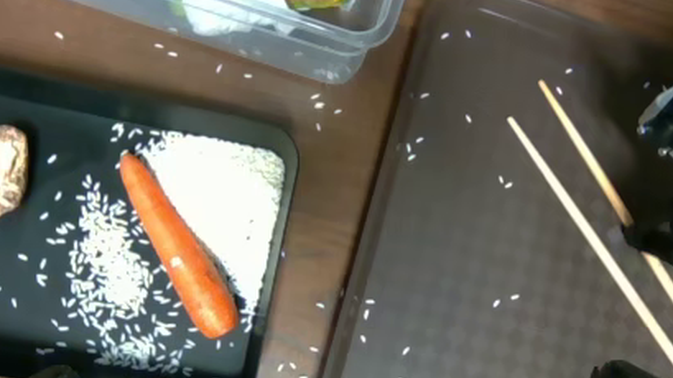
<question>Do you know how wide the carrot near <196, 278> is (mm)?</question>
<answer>25 mm</answer>
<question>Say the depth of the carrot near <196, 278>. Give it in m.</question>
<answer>0.347 m</answer>
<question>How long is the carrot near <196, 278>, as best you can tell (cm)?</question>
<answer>13.9 cm</answer>
